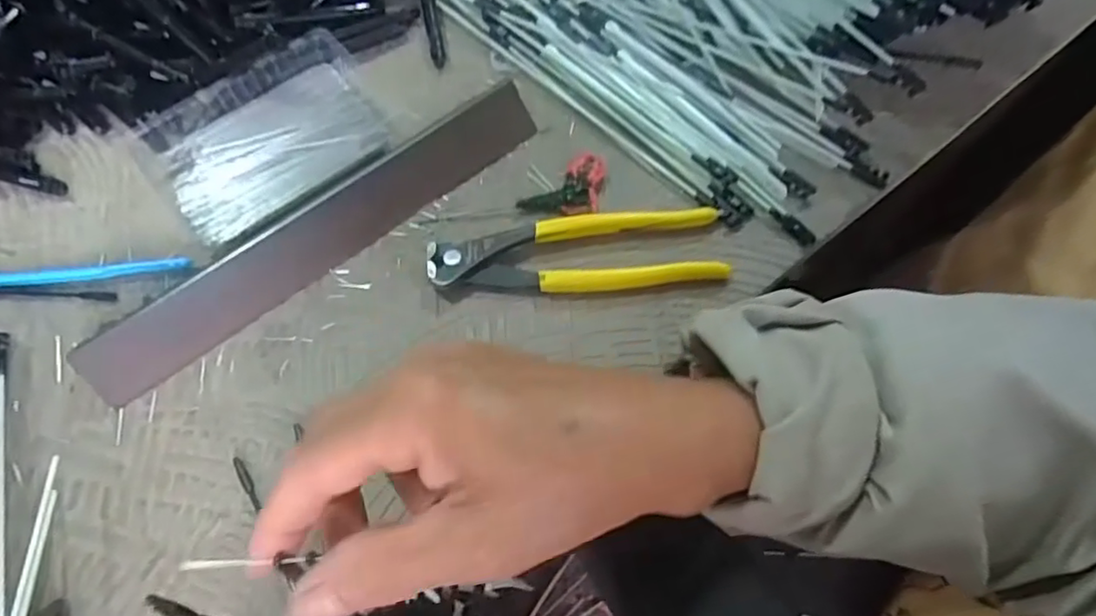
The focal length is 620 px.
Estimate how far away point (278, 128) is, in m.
0.367
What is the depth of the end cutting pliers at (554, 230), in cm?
35.0
